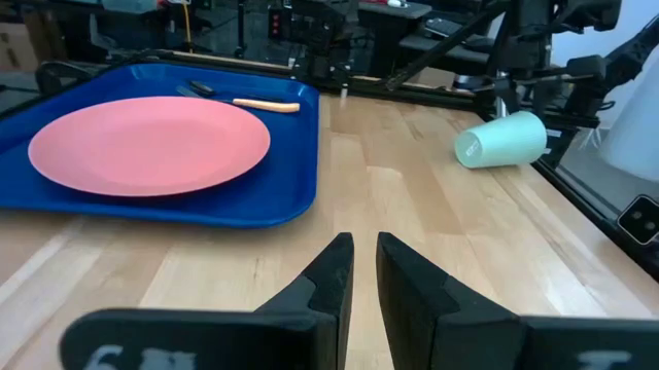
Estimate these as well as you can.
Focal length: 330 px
How much left-right adjustment before the fingers are lined up with the pale green cup? right by 24.0 cm
Left or right: which way must the jaws travel to line up with the tray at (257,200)? left
how much left or right till im lined up with the coral-pink round plate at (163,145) left by 22.7 cm
How much more must the gripper move forward for its fingers to be level with the pale green cup? 37.6 cm
How far ahead along the tool axis is the coral-pink round plate from the TCP? 31.9 cm
